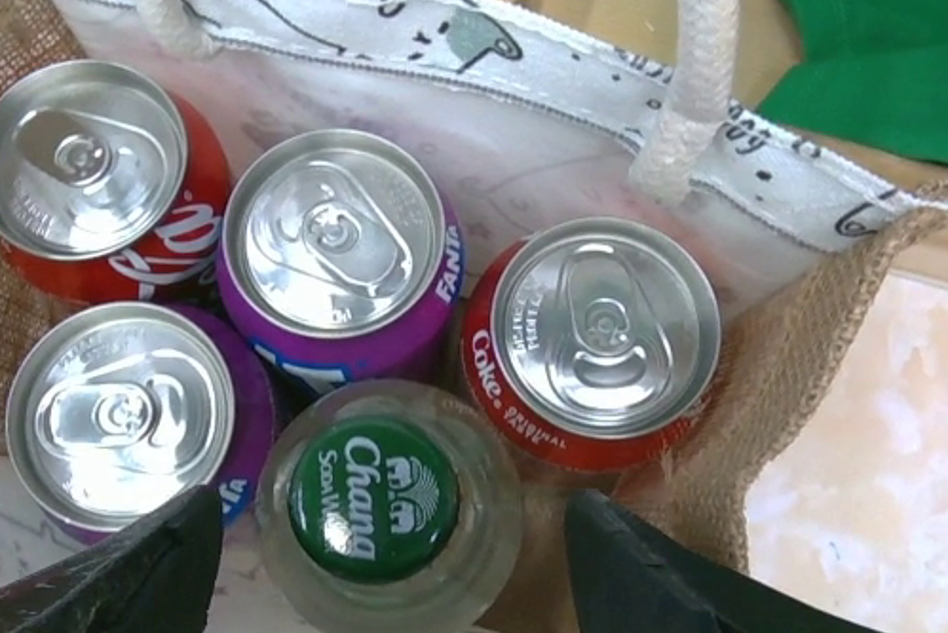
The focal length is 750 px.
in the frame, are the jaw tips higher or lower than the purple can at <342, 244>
Lower
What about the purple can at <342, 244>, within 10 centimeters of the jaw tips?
Yes
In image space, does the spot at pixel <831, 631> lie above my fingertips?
No
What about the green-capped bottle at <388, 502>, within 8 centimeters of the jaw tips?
Yes
